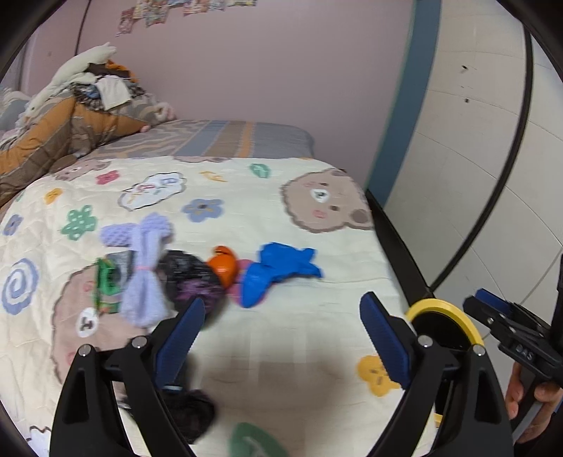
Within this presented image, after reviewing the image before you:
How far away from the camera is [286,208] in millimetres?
405

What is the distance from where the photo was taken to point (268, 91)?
4.244 feet

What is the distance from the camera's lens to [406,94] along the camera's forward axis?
3.593 ft

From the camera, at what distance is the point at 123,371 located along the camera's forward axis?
48mm

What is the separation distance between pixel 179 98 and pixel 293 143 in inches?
41.09

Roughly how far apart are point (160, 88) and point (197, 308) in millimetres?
1854

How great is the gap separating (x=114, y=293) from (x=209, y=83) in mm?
1621

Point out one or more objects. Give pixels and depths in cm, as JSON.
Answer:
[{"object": "cream bedspread", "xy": [281, 351], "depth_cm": 21.2}, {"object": "black bag", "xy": [190, 277], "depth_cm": 20.7}, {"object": "green wrapper", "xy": [105, 281], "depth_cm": 17.7}, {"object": "yellow-rimmed bin", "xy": [443, 309], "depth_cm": 35.6}, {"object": "blue crumpled glove", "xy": [277, 270], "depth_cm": 26.5}]

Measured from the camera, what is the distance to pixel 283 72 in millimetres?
1193

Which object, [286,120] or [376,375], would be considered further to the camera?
[286,120]

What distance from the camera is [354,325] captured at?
0.255 meters

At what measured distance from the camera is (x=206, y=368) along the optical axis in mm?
181

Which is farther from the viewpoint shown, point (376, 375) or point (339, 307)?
point (339, 307)

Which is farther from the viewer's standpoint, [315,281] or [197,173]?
[197,173]

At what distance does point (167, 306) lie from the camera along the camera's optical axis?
208 mm

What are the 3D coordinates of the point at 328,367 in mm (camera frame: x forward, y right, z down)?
(207, 52, 143)

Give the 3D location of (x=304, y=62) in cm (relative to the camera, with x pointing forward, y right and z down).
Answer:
(114.0, 16.1, -124.5)

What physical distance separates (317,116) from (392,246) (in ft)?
3.533
